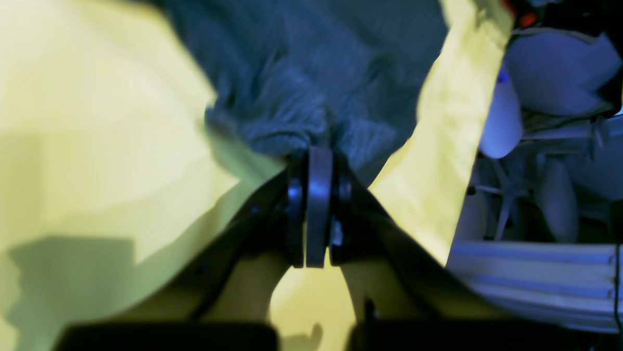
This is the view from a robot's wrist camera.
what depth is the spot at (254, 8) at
About 0.165 metres from the camera.

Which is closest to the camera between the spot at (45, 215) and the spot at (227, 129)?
Looks like the spot at (45, 215).

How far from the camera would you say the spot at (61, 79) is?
Roughly 0.123 metres.

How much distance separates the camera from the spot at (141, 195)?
About 0.129 metres from the camera.

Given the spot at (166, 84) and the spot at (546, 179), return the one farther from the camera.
It's the spot at (546, 179).

